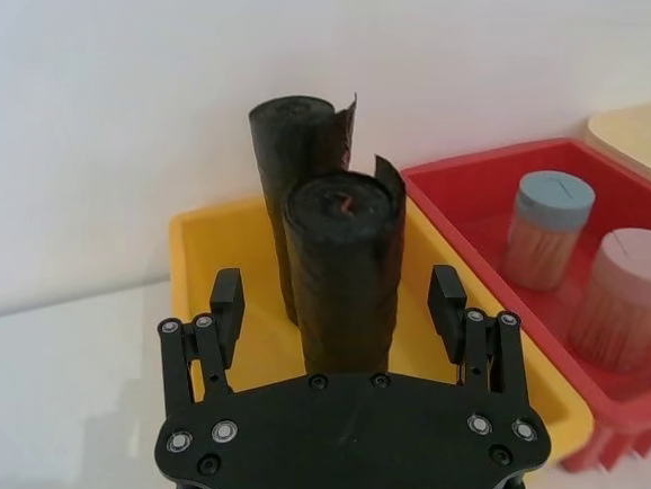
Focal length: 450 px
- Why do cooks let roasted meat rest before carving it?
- Resting helps the meat hold on to more of its juices when it's cut.
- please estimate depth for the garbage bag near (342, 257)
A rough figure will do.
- 155 mm
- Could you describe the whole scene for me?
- A black two-fingered gripper is positioned over a yellow bin that holds two upright black rolls, which look like rolled plastic bags. Next to it on the right is a red bin with two clear containers of thin wooden sticks, one with a grey-blue lid and one with a pinkish lid. Everything is set on a white surface against a plain pale wall.
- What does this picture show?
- It shows a black robotic gripper in front of two black rolls standing in a yellow bin, with a red bin of lidded stick containers beside it.
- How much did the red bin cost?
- I can't tell the red bin's price from a photo.
